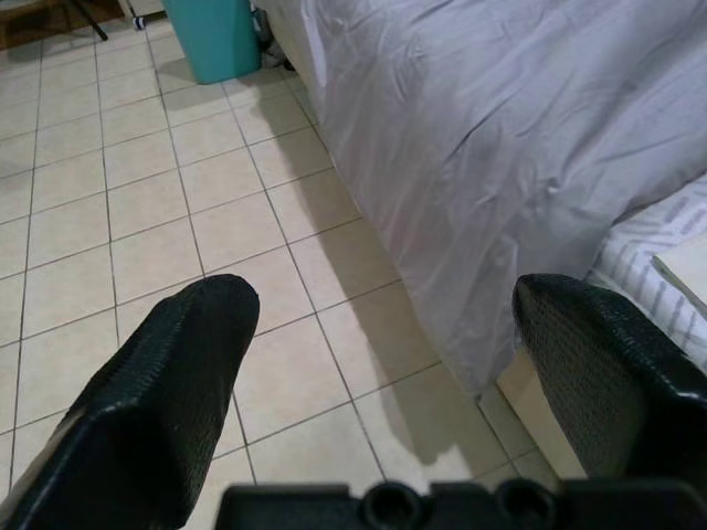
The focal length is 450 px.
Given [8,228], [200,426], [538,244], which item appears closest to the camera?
[200,426]

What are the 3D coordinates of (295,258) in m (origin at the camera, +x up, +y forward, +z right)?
(0.001, 0.862, -0.112)

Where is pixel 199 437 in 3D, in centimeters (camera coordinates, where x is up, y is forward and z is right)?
(-2.8, 7.0, -2.4)

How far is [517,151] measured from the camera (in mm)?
346

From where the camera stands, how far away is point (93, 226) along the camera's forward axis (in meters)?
0.94

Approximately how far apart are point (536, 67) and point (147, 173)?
2.975ft

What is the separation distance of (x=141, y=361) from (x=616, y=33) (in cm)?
42.9

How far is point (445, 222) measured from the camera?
0.43m

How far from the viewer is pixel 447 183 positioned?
42.1 cm

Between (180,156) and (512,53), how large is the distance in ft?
2.83

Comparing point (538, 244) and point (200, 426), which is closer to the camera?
point (200, 426)

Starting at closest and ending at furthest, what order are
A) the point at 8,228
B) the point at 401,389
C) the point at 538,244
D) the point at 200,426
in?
the point at 200,426 → the point at 538,244 → the point at 401,389 → the point at 8,228

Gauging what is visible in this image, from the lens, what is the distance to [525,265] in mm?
336

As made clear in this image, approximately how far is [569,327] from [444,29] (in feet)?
1.59

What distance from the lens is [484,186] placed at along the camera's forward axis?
1.240 feet

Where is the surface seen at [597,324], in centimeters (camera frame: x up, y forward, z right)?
(-1.0, 7.0, 3.8)

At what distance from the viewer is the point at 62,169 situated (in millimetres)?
1100

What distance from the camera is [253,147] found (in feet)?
3.37

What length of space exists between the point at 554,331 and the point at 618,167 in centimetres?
27.7

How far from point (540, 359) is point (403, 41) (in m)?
0.50

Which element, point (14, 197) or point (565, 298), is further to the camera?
point (14, 197)

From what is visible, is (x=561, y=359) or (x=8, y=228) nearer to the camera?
(x=561, y=359)

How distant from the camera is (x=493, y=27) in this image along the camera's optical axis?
451 millimetres
